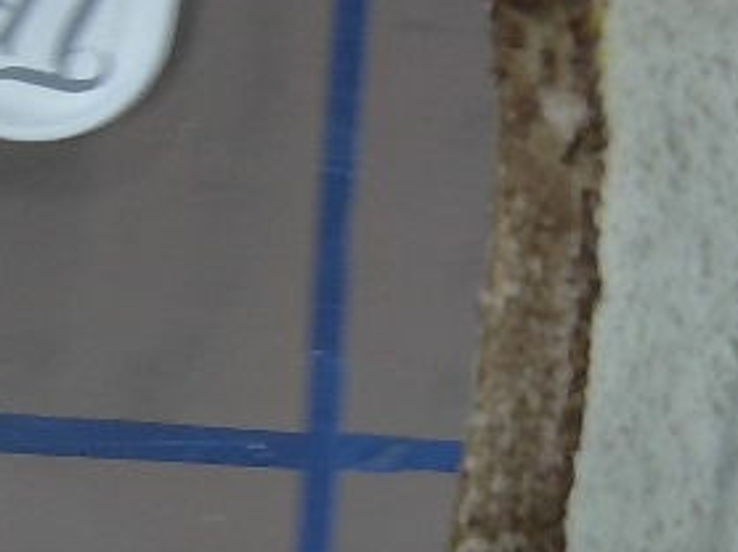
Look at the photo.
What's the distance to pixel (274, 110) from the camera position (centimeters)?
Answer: About 31.9 centimeters from the camera.
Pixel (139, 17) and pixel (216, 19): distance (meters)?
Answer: That's roughly 0.019 meters.
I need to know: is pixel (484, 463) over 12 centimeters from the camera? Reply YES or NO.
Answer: YES
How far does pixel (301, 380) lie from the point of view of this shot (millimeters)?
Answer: About 319 millimeters.
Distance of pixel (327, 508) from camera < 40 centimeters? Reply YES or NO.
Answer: YES
